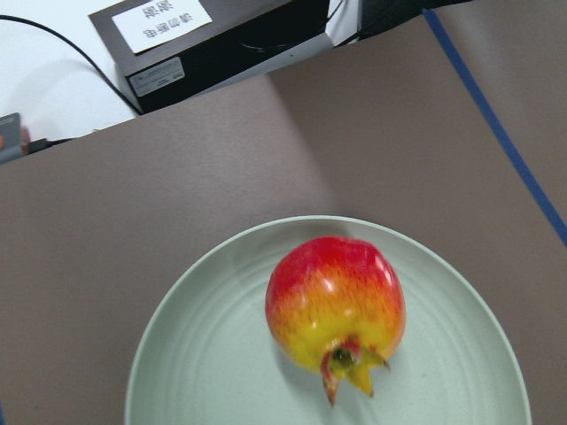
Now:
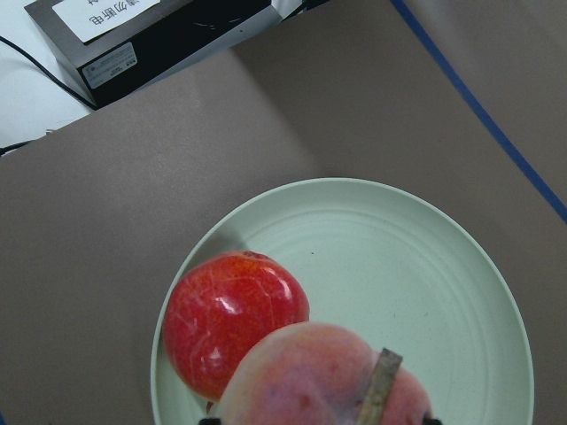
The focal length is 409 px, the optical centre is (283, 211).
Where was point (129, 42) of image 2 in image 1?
[177, 56]
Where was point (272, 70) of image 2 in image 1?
[306, 99]
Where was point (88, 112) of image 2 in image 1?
[133, 117]
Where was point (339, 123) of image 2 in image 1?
[365, 161]
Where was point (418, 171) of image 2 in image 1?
[441, 222]
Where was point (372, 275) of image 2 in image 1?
hidden
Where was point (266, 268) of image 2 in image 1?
moved
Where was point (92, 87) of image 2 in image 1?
[139, 95]
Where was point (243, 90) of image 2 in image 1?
[273, 116]
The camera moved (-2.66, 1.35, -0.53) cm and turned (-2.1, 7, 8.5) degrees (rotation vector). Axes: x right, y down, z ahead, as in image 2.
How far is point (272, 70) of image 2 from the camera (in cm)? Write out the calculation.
In image 1: (306, 99)
Lens distortion: small
Without the rotation = (306, 99) rotated by (2.1, -7, -8.5) degrees = (238, 84)
Shift in x = 238 - 272 = -34 px
Pixels from centre = 238 - 283 = -45 px
Depth = (focal length × move right - pixels from centre × move ahead) / shift = (409 × (-2.66) - (-45) × (-0.53)) / (-34) = (-1087.94 - 23.85) / (-34) = -1111.79 / (-34) = 32.7 cm
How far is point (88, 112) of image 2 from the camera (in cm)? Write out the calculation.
In image 1: (133, 117)
Lens distortion: small
Without the rotation = (133, 117) rotated by (2.1, -7, -8.5) degrees = (57, 124)
Shift in x = 57 - 88 = -31 px
Pixels from centre = 57 - 283 = -226 px
Depth = (focal length × move right - pixels from centre × move ahead) / shift = (409 × (-2.66) - (-226) × (-0.53)) / (-31) = (-1087.94 - 119.78) / (-31) = -1207.72 / (-31) = 39.0 cm
